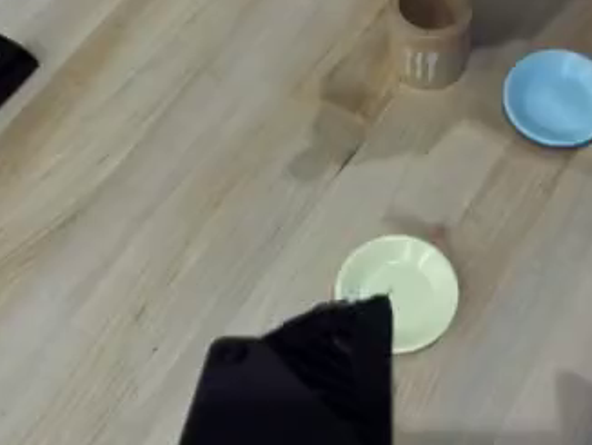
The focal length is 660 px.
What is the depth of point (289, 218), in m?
0.46
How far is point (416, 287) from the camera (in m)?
0.43
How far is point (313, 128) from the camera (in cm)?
47.8
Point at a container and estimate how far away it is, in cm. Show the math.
Position in the image: (434, 31)
Opposite edges: (394, 30), (469, 30)
Size in pixels = 469 − 394 = 75 px
Actual size ≈ 5.0 cm
Distance from the camera = focal length × actual size ÷ size in pixels = 660 × 5.0 ÷ 75 = 44.0 cm
